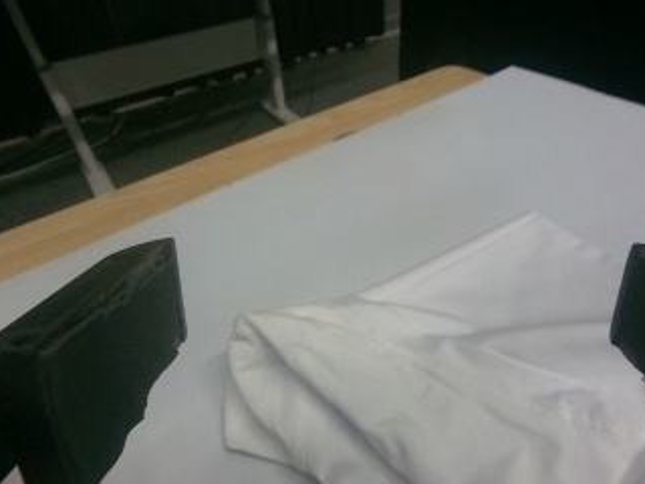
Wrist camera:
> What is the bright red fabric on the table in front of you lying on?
The fabric is white, not red, and it's lying on a pale grey-white surface.
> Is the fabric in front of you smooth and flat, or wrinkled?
Wrinkled
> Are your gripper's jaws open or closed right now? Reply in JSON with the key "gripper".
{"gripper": "open"}
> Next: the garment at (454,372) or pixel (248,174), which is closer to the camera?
the garment at (454,372)
